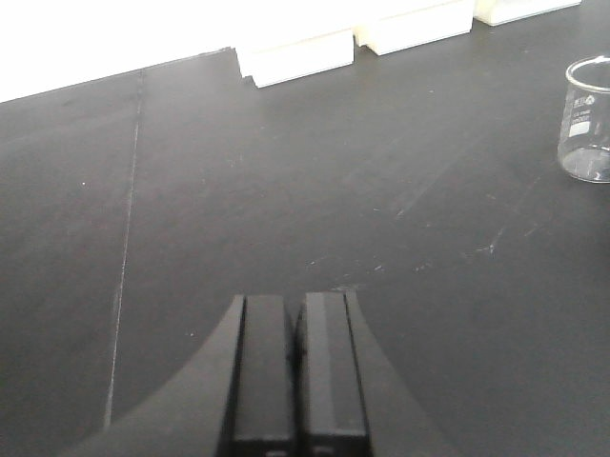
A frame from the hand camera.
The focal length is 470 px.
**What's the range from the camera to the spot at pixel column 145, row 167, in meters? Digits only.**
0.482

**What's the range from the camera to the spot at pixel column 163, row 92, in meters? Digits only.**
0.640

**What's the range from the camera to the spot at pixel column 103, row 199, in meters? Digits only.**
0.445

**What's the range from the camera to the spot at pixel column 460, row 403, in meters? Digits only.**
0.230

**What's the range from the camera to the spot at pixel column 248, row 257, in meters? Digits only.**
0.342

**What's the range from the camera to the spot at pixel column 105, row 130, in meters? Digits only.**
0.574

